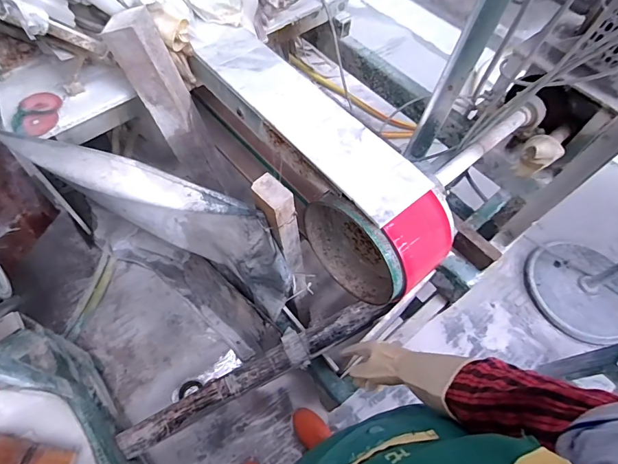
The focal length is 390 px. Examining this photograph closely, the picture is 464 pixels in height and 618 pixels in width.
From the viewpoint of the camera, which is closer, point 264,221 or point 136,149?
point 264,221

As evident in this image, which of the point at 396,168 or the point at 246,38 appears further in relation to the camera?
the point at 246,38

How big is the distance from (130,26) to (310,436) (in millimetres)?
1115

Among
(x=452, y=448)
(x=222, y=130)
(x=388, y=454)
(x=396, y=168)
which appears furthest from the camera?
(x=222, y=130)

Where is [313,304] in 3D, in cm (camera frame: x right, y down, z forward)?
(1.2, 26.1, 138.3)

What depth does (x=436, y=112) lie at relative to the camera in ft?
3.608

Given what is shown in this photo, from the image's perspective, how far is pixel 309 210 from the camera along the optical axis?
2.828ft

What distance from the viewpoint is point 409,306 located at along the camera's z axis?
123.9cm

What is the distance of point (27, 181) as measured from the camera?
48.17 inches

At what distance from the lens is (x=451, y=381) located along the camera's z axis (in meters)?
0.460

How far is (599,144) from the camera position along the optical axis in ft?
2.800

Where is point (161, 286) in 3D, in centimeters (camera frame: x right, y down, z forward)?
(-52.3, 19.3, 131.4)

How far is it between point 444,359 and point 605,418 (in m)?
0.219

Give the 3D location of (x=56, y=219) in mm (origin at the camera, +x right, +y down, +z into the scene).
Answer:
(-952, -47, 1377)

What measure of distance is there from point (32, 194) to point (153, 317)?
596mm

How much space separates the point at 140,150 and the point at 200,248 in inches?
26.37

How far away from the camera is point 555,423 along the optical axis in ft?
1.017

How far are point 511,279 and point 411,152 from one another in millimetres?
647

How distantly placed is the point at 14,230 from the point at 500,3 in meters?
1.494

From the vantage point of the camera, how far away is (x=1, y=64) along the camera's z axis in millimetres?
835

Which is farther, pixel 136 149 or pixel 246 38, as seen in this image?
pixel 136 149

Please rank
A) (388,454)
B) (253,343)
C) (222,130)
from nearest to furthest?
1. (388,454)
2. (222,130)
3. (253,343)

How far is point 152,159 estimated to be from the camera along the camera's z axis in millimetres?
1553
